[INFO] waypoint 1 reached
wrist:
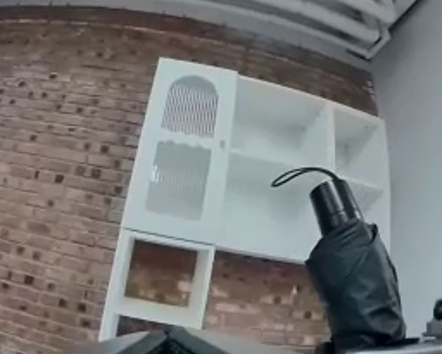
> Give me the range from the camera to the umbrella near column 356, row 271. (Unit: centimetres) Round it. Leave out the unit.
19
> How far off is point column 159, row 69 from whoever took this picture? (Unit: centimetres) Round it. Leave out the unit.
89
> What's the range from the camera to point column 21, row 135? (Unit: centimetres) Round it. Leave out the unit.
98
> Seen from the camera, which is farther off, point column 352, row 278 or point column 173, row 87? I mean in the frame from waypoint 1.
point column 173, row 87
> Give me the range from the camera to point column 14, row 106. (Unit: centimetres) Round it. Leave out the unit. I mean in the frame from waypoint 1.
101
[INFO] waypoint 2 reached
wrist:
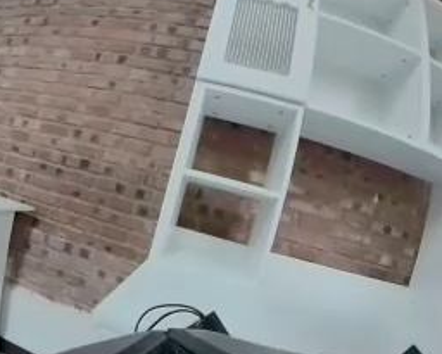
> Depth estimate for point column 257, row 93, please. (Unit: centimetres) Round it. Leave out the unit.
69
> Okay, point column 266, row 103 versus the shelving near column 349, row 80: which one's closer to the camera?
point column 266, row 103
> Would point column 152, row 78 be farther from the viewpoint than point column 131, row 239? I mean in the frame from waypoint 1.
yes
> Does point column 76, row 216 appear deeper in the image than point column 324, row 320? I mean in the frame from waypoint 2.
yes
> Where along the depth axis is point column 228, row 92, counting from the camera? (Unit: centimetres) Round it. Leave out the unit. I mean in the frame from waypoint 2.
69
